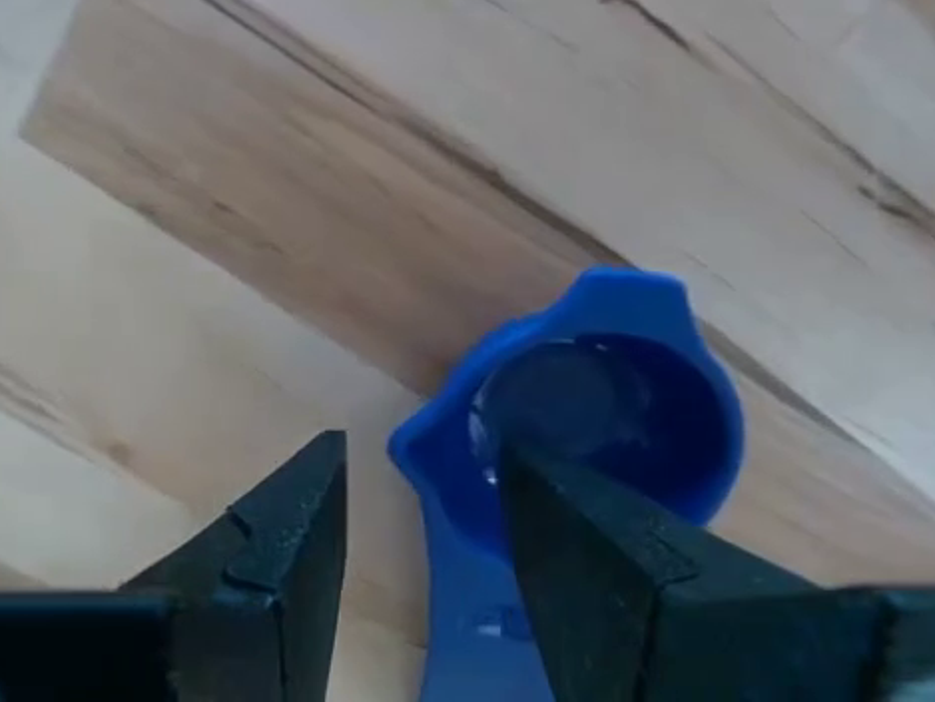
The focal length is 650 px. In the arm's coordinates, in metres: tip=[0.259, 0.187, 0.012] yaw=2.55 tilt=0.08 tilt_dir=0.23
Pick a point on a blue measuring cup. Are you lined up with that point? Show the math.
Blue measuring cup: pixel (609, 415)
Going straight down, the gripper lands at: (433, 435)
Error right in the image ~ 0.035 m
Error up in the image ~ -0.003 m
Image right, in the arm's axes = (cos(yaw), sin(yaw)) = (cos(2.55), sin(2.55)) = (-0.830, 0.558)
Image up, in the arm's axes = (-sin(yaw), cos(yaw)) = (-0.558, -0.830)
Move = error right * image right + error up * image up = 0.035 * (-0.830, 0.558) + (-0.003) * (-0.558, -0.830) = (-0.027, 0.022) m
Target = tip + move = (0.259, 0.187) + (-0.027, 0.022) = (0.232, 0.209) m
Distance to move = sqrt((-0.027)**2 + 0.022**2) = 0.035 m
Lined up (within 0.02 m)? 0.035 >= 0.02, so no
